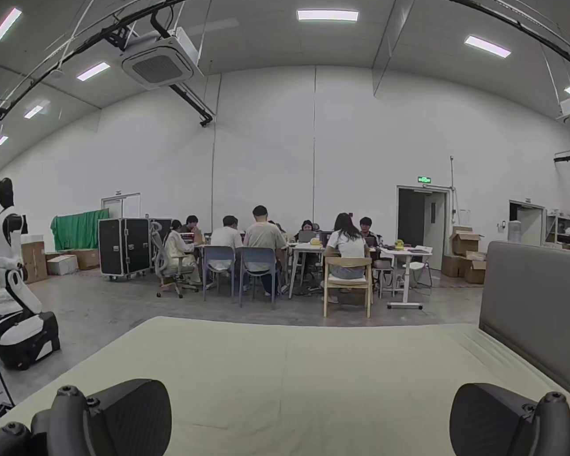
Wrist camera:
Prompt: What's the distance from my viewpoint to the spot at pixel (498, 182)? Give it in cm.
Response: Estimated at 541.2 centimetres.

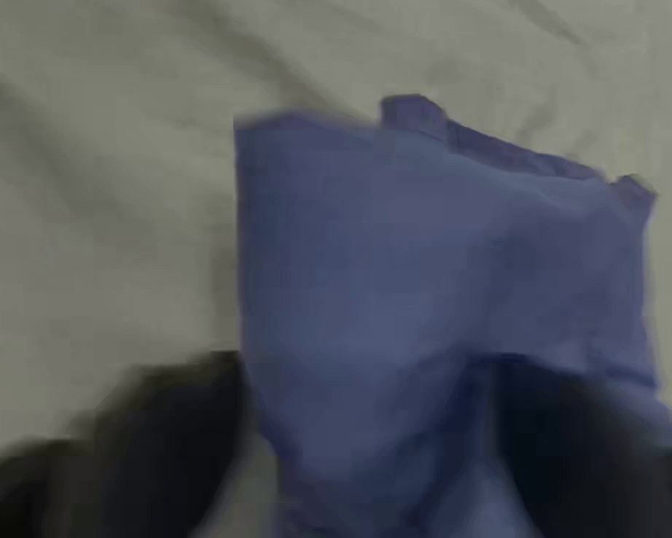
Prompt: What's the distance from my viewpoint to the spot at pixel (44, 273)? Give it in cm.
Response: Estimated at 12.8 centimetres.

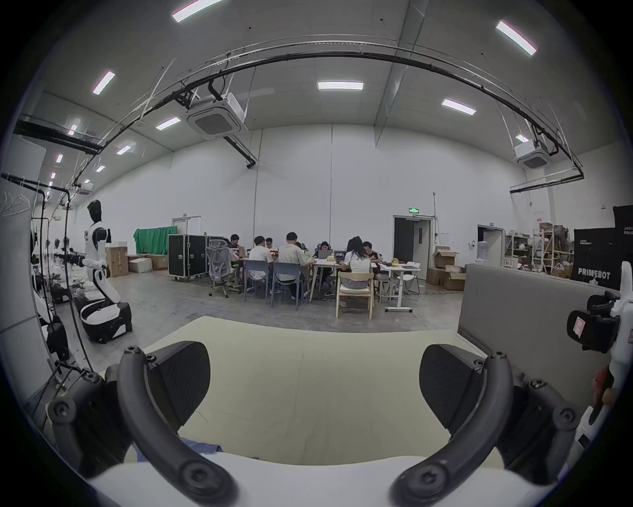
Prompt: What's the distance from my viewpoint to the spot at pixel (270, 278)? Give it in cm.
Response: Estimated at 357.5 centimetres.

